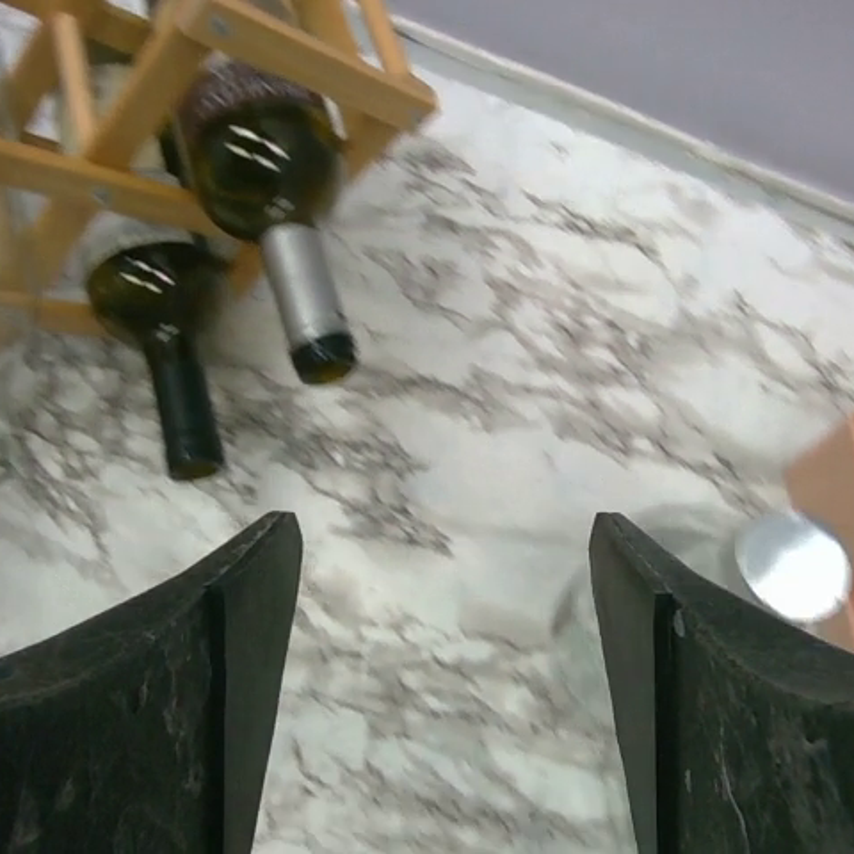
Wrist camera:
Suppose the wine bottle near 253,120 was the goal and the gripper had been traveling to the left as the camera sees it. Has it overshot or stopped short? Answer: Stopped short.
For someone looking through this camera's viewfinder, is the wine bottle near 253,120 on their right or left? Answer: Left.
